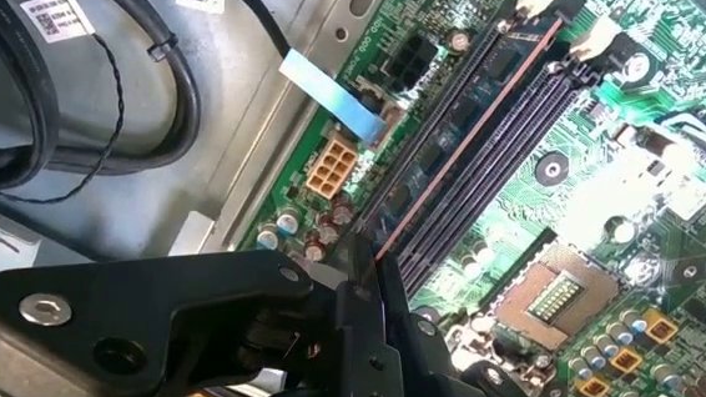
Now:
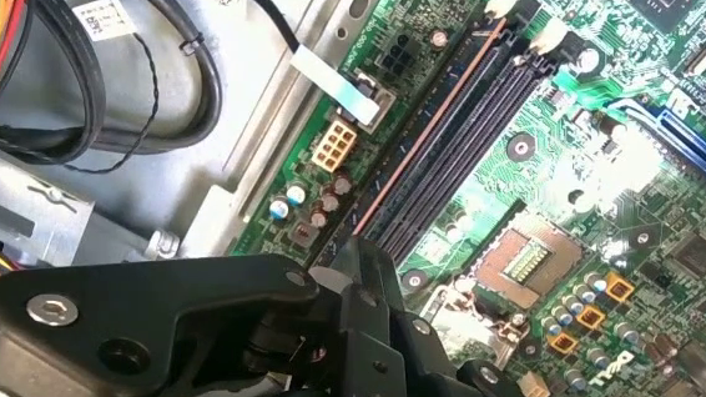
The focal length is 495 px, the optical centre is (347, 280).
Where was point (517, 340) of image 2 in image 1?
[541, 384]
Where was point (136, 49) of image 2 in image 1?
[97, 53]
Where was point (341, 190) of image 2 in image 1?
[340, 219]
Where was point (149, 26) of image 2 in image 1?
[111, 26]
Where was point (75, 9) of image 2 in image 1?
[23, 5]
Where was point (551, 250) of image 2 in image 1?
[584, 285]
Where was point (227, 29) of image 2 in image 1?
[206, 29]
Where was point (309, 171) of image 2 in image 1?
[304, 196]
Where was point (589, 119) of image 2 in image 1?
[634, 136]
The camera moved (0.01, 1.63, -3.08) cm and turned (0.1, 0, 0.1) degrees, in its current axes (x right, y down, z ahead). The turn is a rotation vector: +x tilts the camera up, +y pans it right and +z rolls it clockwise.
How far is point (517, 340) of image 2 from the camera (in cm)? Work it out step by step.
Same point in image 1: (541, 384)
Lens distortion: small
With the camera's turn undone = (541, 384) rotated by (-0.1, 0, -0.1) degrees = (541, 385)
Parallax in y = 385 − 340 = 45 px
Pixels from centre = 385 − 280 = 105 px
Depth = (focal length × move down − pixels from centre × move ahead) / parallax = (495 × 1.63 − 105 × (-3.08)) / 45 = (806.85 − (-323.4)) / 45 = 1130.25 / 45 = 25.1 cm
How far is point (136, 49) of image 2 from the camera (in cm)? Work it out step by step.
Same point in image 1: (97, 53)
Lens distortion: small
With the camera's turn undone = (97, 53) rotated by (-0.1, 0, -0.1) degrees = (97, 54)
Parallax in x = 97 − 136 = -39 px
Pixels from centre = 97 − 347 = -250 px
Depth = (focal length × move right − pixels from centre × move ahead) / parallax = (495 × 0.01 − (-250) × (-3.08)) / (-39) = (4.95 − 770) / (-39) = -765.05 / (-39) = 19.6 cm
